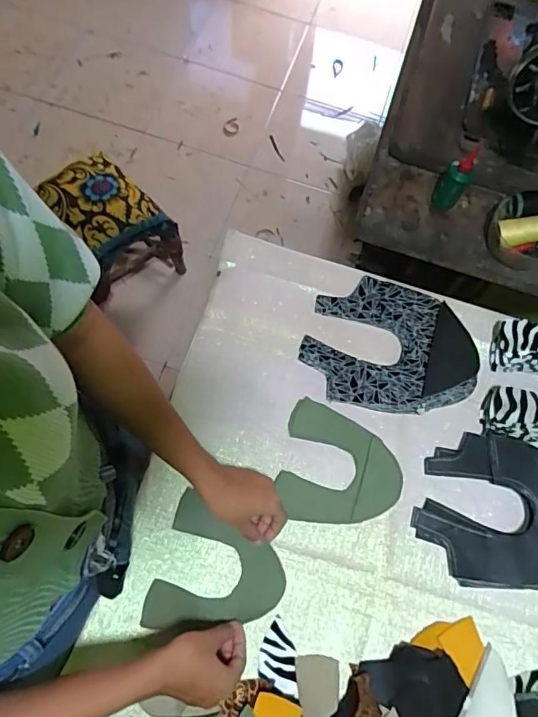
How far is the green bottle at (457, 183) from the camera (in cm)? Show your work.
Endpoints: (478, 145), (433, 210)
Actual size ≈ 13.0 cm
Apparent size = √((478 − 433)² + (210 − 145)²) = 79 px
Focal length ≈ 490 px
Depth = focal length × actual size / apparent size = 490 × 13.0 / 79 = 80.6 cm
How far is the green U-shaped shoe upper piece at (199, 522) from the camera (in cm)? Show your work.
Endpoints: (150, 586), (286, 586)
Actual size ≈ 16.5 cm
Apparent size = 286 − 150 = 136 px
Depth = focal length × actual size / apparent size = 490 × 16.5 / 136 = 59.4 cm
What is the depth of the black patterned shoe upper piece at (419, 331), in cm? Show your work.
Endpoints: (298, 352), (478, 352)
Actual size ≈ 25.9 cm
Apparent size = 478 − 298 = 180 px
Depth = focal length × actual size / apparent size = 490 × 25.9 / 180 = 70.5 cm
